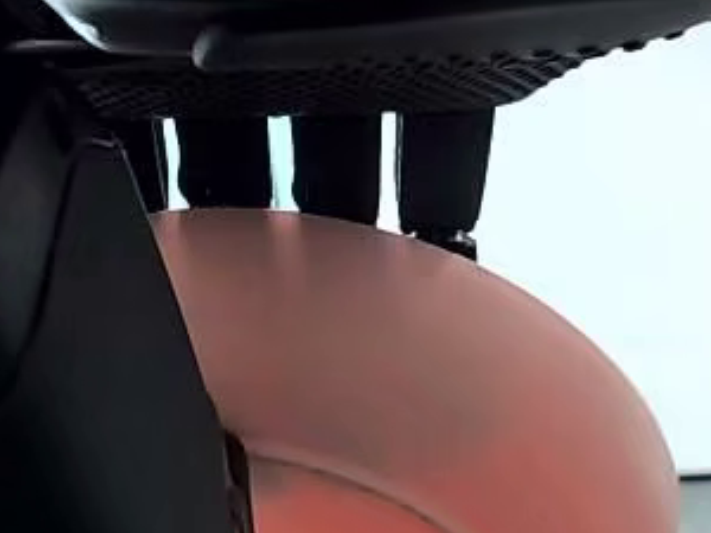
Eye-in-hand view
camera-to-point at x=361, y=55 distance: 7cm.
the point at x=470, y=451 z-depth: 10cm.
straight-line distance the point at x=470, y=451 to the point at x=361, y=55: 6cm.
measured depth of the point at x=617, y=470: 11cm.
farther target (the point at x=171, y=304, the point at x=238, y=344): The point at x=238, y=344.
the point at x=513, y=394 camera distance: 11cm.
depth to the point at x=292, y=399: 10cm.
